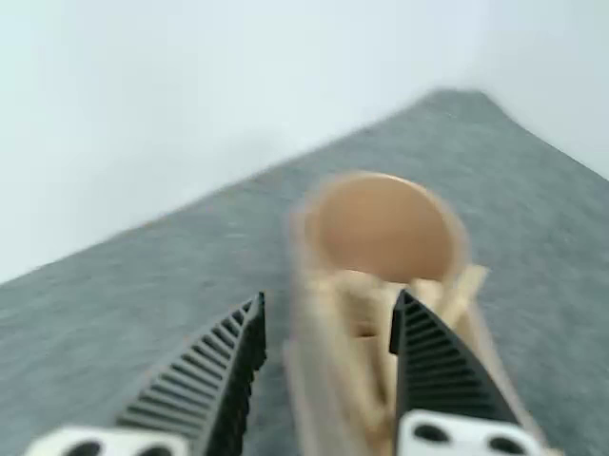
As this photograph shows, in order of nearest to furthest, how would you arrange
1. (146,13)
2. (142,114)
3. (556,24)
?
(146,13) → (142,114) → (556,24)

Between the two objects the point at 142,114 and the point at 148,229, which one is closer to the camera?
the point at 142,114

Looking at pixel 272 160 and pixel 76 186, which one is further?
pixel 272 160

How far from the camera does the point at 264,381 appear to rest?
1.120ft

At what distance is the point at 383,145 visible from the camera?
53.5cm

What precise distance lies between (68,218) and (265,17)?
0.242m

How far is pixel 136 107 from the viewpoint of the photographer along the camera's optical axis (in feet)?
1.133

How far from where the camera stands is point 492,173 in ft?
1.681

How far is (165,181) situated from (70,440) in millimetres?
366

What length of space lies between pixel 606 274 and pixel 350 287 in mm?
364

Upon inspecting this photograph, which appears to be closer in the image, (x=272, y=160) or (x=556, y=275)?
(x=556, y=275)

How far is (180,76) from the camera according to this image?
0.350 metres

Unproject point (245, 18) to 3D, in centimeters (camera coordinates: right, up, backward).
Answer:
(-4.8, 17.1, -35.2)

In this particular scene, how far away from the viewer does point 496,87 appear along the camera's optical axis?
58.8 cm

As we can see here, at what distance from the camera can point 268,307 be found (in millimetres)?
383

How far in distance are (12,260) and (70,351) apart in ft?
0.321

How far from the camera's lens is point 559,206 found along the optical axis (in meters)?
0.482

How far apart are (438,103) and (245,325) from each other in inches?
22.36

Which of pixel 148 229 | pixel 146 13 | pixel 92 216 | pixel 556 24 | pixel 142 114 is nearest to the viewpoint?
pixel 146 13

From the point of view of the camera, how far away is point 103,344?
1.156ft

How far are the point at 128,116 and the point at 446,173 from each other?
350mm

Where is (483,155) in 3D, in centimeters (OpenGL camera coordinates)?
(22.1, 9.0, -53.2)

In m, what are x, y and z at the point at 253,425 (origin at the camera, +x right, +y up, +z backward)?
(-0.038, -0.147, -0.321)
